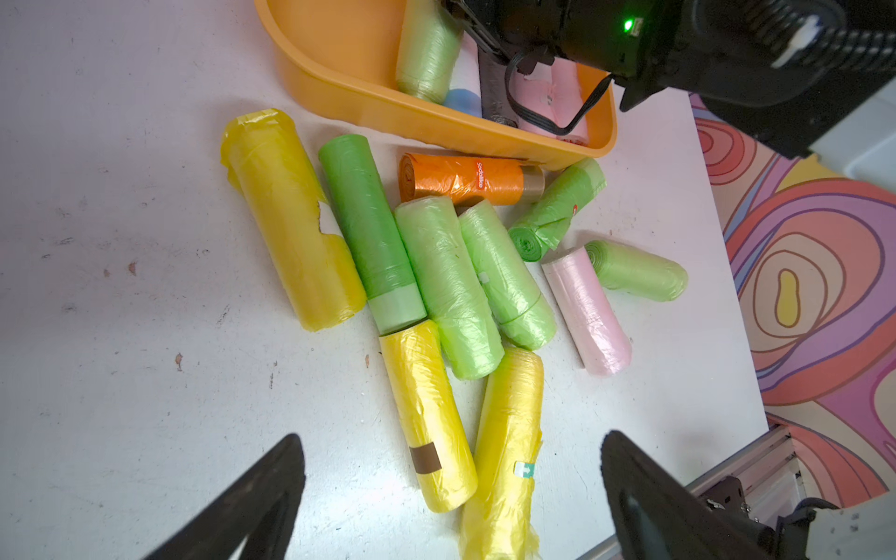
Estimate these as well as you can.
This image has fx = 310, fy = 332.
Operator: Across and up/down, how far is the yellow roll at (272, 176) from where the TCP is pointing? Use cm.
Robot: left 11.8 cm and up 4.9 cm
Operator: sideways move needed to align with the pale green roll at (521, 310)? Use cm.
Robot: right 6.4 cm
Operator: Determine the axial distance between the fingertips and the dark green roll at (362, 208). Use cm.
Robot: 17.3 cm
Operator: Please say distance from gripper finger tip until the pink roll at (598, 337). Use cm.
Robot: 27.6 cm
Operator: How far ahead along the tool axis is the pale green roll at (521, 310) from the TCP? Use cm.
Robot: 17.6 cm
Operator: How much approach distance remains between the fingertips and the yellow roll at (272, 176)? Use cm.
Robot: 15.1 cm
